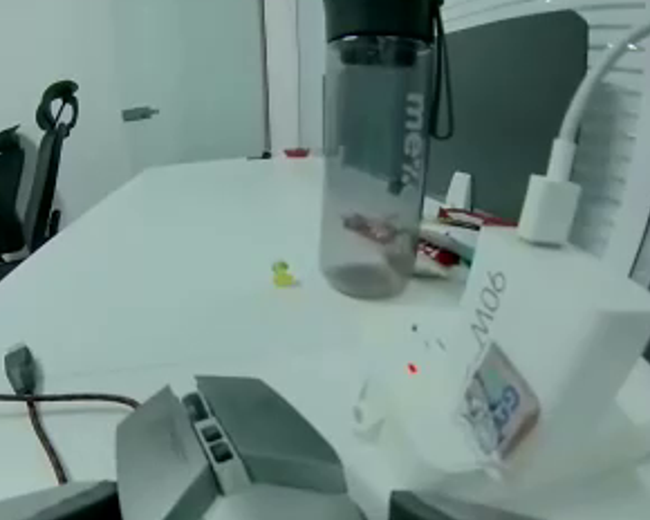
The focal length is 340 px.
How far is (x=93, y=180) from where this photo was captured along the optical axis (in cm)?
203.3

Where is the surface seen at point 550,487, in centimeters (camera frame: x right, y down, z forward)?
(7.1, 6.4, 8.1)

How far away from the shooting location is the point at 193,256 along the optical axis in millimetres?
310

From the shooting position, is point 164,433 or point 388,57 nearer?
point 164,433

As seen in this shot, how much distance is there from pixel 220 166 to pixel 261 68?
1.474 meters

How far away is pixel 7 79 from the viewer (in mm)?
1644

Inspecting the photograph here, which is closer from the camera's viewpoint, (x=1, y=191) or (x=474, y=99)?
(x=474, y=99)

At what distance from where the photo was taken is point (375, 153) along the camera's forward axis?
20.6cm

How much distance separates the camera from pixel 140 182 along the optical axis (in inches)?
32.44

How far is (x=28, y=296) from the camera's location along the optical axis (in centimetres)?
22.5

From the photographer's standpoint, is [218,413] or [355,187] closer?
[218,413]

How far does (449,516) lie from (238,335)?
15.4 centimetres

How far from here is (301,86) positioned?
51.73 inches

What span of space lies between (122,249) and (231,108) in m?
2.119

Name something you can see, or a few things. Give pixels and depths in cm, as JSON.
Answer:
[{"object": "white box", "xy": [521, 359], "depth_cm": 7.8}, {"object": "grey computer mouse", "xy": [234, 503], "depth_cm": 6.1}]

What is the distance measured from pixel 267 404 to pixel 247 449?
0.067 ft

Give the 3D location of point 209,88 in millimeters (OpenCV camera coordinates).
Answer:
(-711, -1153, 2070)

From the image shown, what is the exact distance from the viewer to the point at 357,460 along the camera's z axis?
116 millimetres
